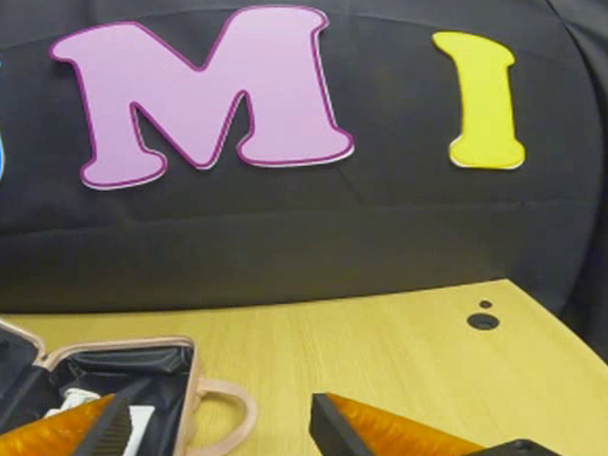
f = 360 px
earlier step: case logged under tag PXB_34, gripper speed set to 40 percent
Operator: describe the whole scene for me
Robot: a light wood table stands in front of a black cloth backdrop with a pink m and a yellow i on it, plus a bit of something blue at the left edge. an open case with a dark lining and a pinkish trim sits at the lower left, with some white items inside. two orange and black gripper fingers poke in from the bottom.
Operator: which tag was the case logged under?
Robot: PXB_34
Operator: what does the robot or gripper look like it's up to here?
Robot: it's hard to be sure, but it may be about to take something out of an open case or put something in.
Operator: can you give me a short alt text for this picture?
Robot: a gripper's view of a wooden table with an open case on it, in front of black fabric with big colourful letters.
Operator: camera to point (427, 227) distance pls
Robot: 585 millimeters
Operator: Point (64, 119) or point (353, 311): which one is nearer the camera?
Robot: point (64, 119)
